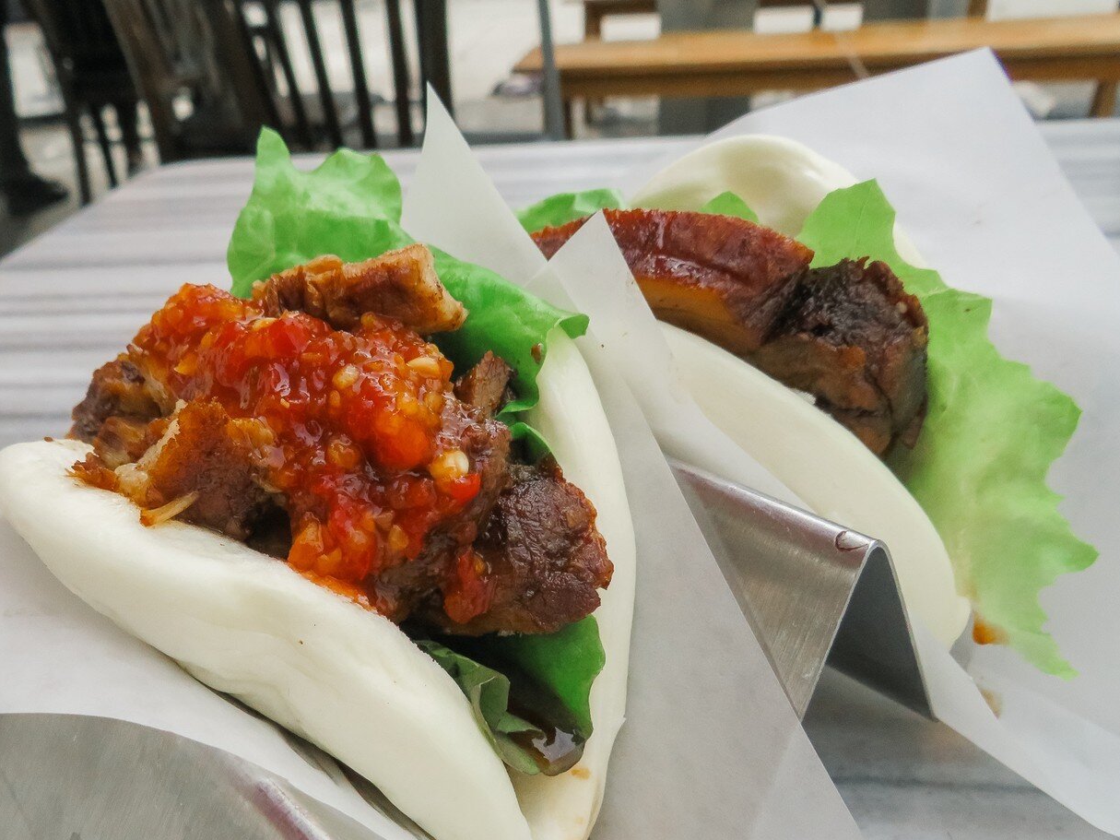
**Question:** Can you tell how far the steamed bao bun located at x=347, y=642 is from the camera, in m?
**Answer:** 0.171m from the camera.

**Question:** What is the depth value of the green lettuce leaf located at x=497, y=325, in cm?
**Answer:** Its depth is about 20.4cm.

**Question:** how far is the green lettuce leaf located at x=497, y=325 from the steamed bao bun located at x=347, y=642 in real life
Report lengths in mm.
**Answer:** My estimate is 61mm.

